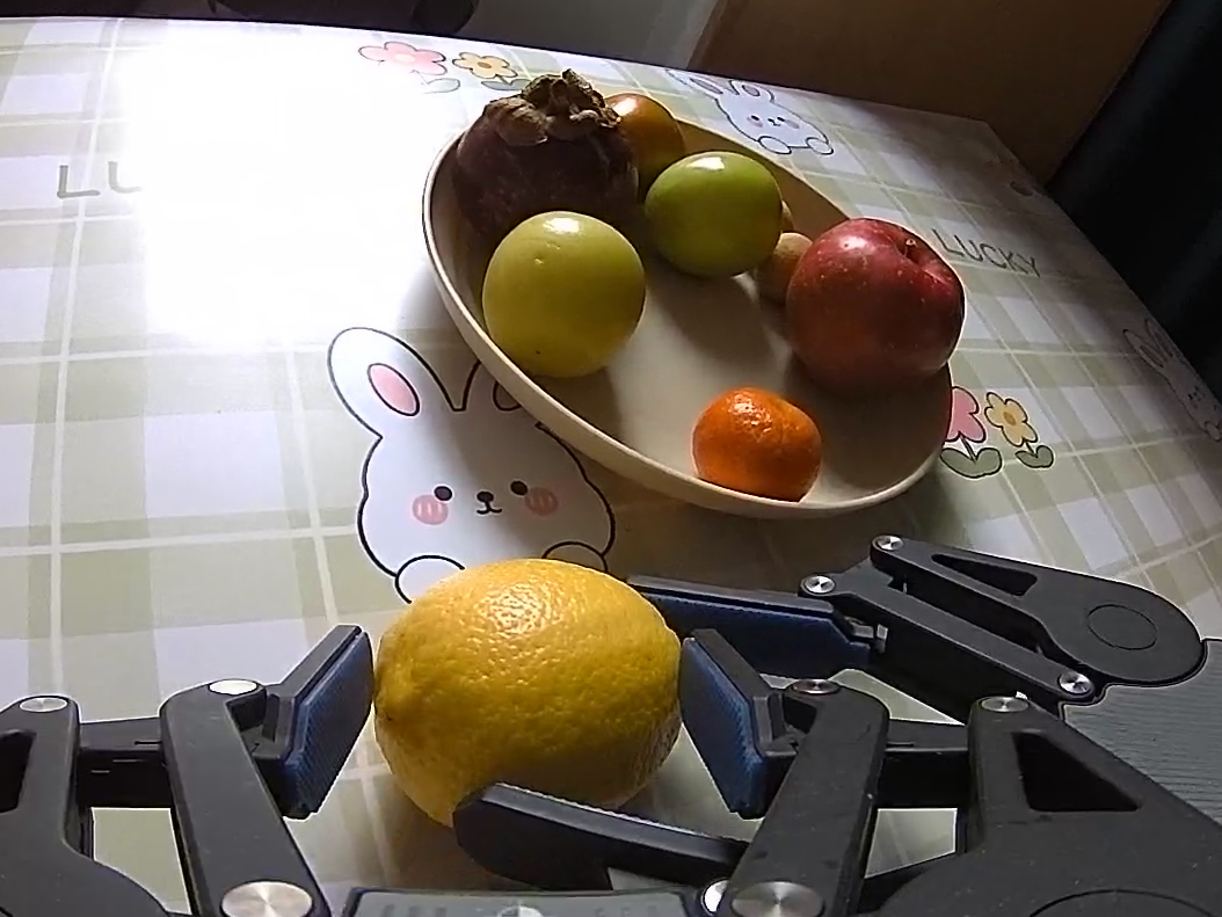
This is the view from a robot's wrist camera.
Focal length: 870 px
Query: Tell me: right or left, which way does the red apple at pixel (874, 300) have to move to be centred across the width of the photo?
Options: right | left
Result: left
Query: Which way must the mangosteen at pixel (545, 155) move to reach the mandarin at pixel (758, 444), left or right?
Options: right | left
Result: right
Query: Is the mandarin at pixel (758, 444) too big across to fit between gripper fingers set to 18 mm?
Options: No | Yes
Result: Yes
